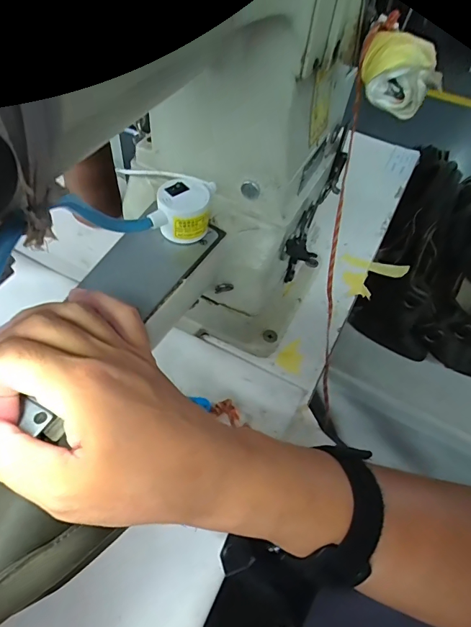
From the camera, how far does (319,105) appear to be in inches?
11.87

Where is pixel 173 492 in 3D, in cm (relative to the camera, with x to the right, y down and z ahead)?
(-2.8, 8.0, 18.4)

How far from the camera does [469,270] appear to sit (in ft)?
1.885

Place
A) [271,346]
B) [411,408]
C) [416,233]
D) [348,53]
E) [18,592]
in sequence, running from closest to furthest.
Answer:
[18,592] → [348,53] → [271,346] → [416,233] → [411,408]

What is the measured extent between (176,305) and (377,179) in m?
0.461

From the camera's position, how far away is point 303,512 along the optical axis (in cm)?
20.4

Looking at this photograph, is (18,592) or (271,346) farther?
(271,346)

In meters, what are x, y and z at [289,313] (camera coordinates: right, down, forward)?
(0.060, 0.000, 0.454)

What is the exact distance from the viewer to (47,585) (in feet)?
0.594

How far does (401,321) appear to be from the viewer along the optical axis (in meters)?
0.605

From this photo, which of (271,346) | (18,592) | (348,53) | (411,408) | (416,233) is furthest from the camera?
(411,408)

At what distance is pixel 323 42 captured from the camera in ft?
0.805

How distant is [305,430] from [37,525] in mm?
261

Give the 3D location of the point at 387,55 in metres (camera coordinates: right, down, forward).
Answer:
(0.080, -0.136, 0.217)

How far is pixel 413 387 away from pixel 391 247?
0.216m

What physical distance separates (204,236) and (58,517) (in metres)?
0.200

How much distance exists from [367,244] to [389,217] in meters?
0.053

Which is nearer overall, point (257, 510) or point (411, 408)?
point (257, 510)

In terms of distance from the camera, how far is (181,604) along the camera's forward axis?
0.952ft

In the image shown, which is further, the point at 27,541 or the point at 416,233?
the point at 416,233

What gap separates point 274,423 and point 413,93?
0.880 ft

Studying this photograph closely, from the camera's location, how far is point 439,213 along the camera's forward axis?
553 mm

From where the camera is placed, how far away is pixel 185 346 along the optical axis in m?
0.393
